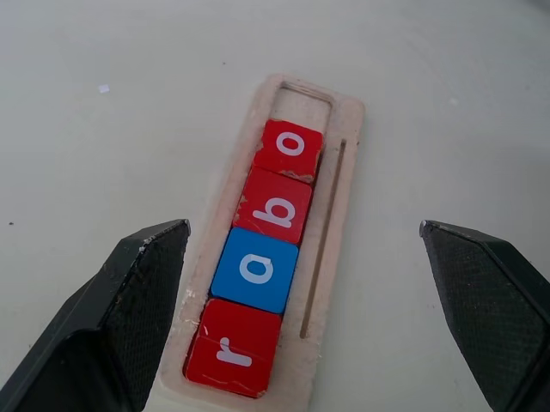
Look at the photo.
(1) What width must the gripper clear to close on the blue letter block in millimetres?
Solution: In reality, the blue letter block is 31 millimeters wide.
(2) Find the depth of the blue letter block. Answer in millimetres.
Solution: Relative to the camera, the blue letter block sits at a depth of 140 millimeters.
